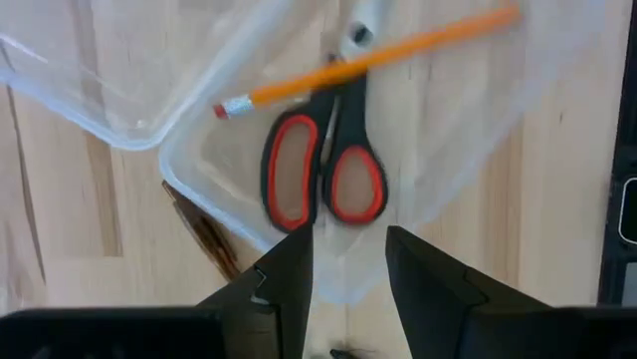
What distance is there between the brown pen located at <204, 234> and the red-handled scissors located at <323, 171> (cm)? 8.1
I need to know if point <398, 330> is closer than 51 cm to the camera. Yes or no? yes
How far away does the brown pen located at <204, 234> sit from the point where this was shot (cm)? 19.2
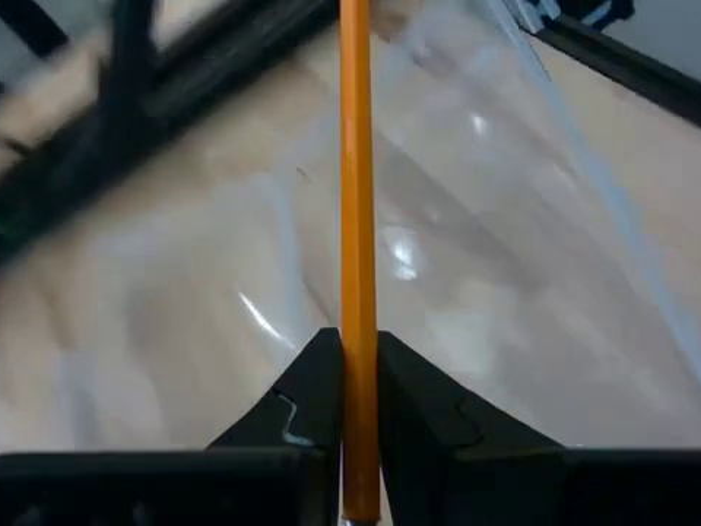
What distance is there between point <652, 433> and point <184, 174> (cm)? 25.6
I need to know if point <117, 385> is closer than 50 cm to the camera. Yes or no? yes
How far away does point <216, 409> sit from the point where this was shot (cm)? 20.7
